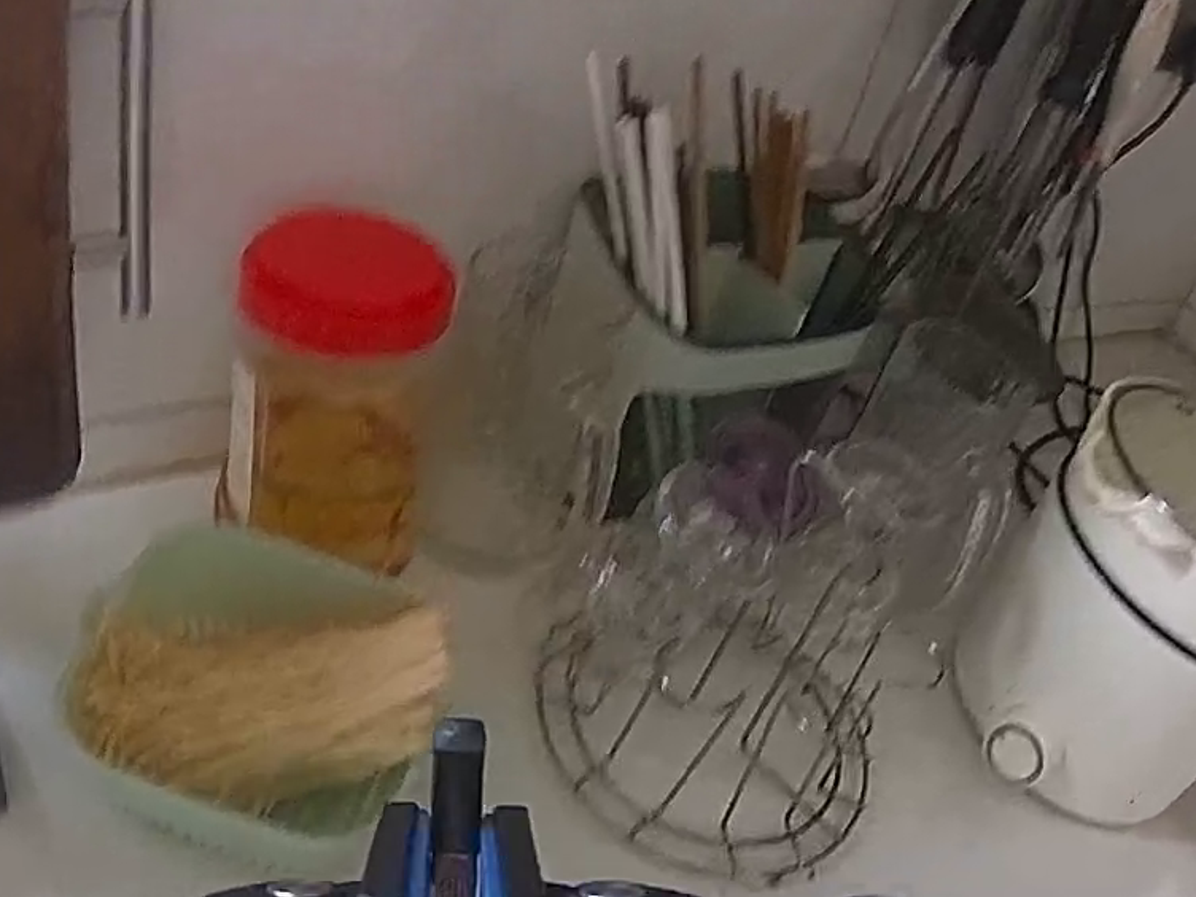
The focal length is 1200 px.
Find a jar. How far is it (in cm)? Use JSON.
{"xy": [347, 301], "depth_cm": 46.1}
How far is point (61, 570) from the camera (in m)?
0.55
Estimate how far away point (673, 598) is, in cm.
48.2
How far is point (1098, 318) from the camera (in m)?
0.97
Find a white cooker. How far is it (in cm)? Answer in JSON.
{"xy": [1187, 566], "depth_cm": 45.9}
